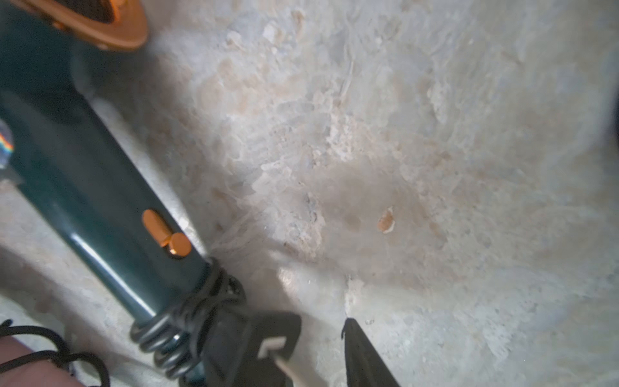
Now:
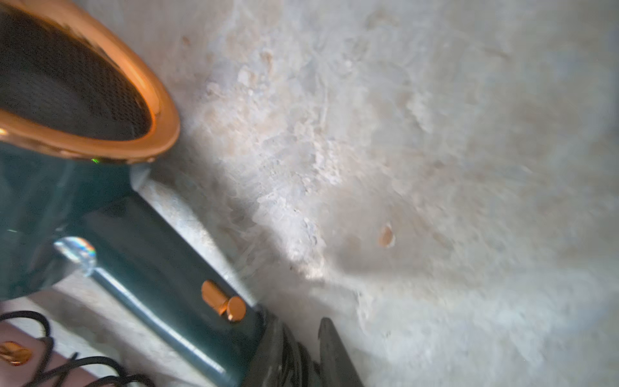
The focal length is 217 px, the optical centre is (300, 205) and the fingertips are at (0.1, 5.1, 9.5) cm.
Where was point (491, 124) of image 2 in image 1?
[498, 125]
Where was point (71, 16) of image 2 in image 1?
out of view
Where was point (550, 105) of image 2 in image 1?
[549, 115]
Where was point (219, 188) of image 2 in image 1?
[221, 147]
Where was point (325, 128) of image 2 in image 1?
[345, 102]
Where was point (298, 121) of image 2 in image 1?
[318, 90]
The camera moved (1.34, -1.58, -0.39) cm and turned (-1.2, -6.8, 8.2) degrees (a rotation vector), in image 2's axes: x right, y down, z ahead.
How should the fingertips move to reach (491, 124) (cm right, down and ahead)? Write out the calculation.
Same point in image 1: (498, 125)
Lens distortion: small
With the camera's turn undone = (498, 125) rotated by (1.2, 6.8, -8.2) degrees = (537, 76)
Parallax in y = 76 - 124 = -48 px
Pixels from centre = 76 - 205 = -129 px
Depth = (focal length * move down - pixels from centre * move ahead) / parallax = (217 * (-1.58) - (-129) * (-0.39)) / (-48) = (-342.86 - 50.31) / (-48) = -393.17 / (-48) = 8.2 cm
Right of the camera: about 7.2 cm
Down from the camera: about -2.8 cm
Offset = (right, down, depth) - fingertips = (7.2, -2.8, 8.2) - (0.1, 5.1, 9.5) = (7.1, -7.9, -1.3) cm
Between the fingers? no
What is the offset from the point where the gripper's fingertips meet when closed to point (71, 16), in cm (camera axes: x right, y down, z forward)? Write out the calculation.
Same point in image 1: out of view, so can't triangulate
Depth: about 8.8 cm
Right of the camera: about -9.3 cm
Down from the camera: about -7.2 cm
Offset = (right, down, depth) - fingertips = (-9.3, -7.2, 8.8) - (0.1, 5.1, 9.5) = (-9.4, -12.3, -0.7) cm
Between the fingers? no
